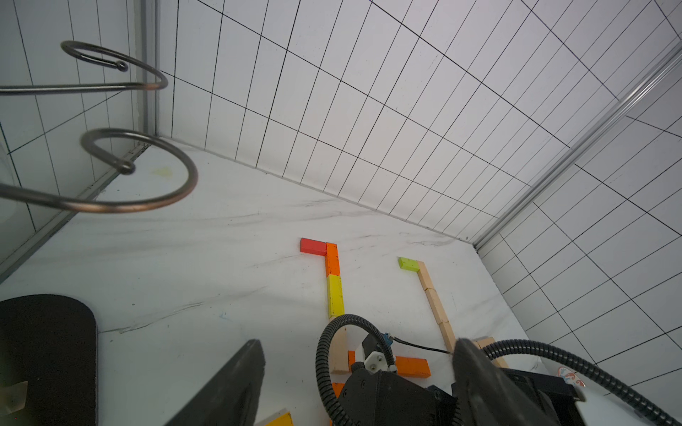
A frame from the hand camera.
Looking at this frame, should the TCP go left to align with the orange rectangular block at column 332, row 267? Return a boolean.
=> True
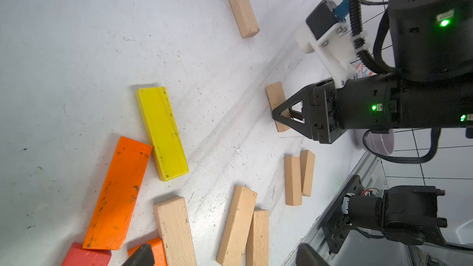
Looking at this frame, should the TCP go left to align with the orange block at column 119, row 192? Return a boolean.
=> True
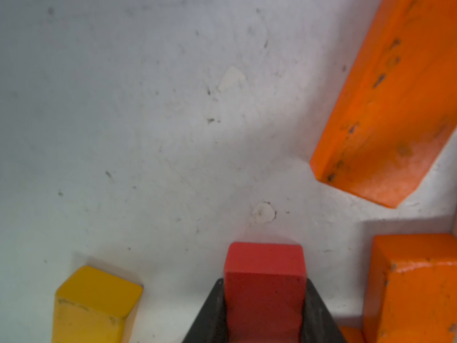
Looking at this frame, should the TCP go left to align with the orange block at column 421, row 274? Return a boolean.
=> False
